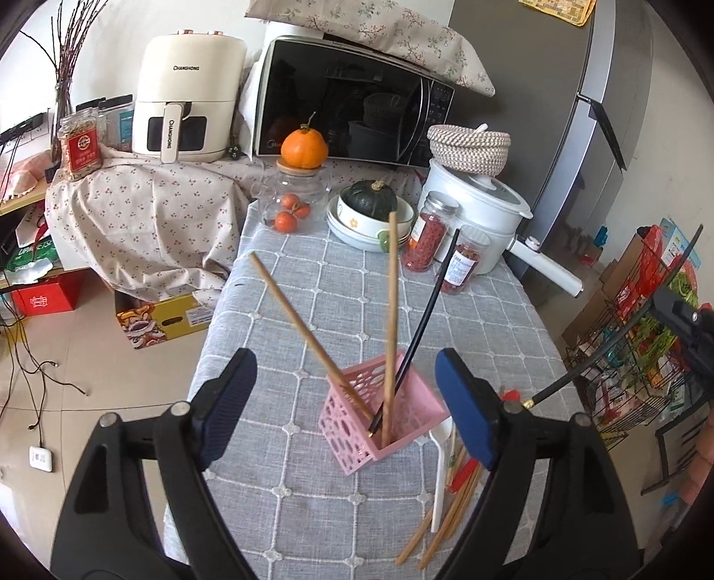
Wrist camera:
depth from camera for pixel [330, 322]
0.371m

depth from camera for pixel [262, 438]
0.233m

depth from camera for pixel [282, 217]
0.490m

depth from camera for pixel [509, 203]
0.427m

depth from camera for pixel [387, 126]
0.551m

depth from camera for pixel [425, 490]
0.215m

